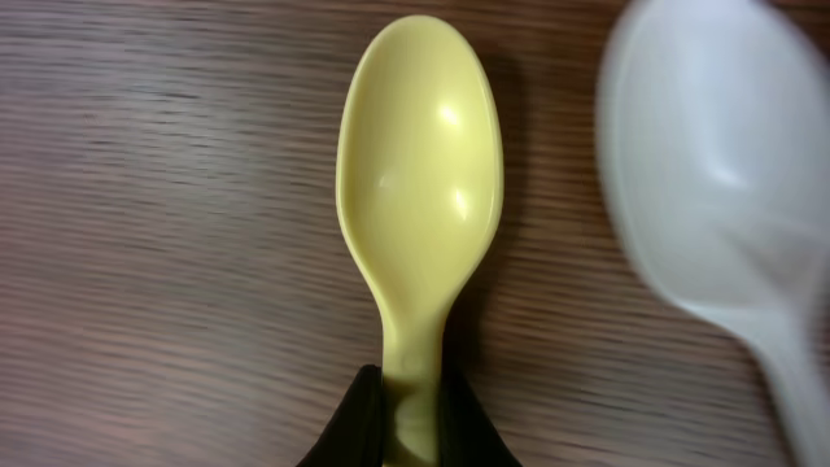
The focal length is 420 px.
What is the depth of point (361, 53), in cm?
9.1
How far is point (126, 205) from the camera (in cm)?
10.7
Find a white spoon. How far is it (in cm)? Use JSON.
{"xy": [716, 104], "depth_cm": 7.7}
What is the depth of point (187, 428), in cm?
11.4
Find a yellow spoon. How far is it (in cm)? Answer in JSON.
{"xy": [419, 151], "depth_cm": 8.5}
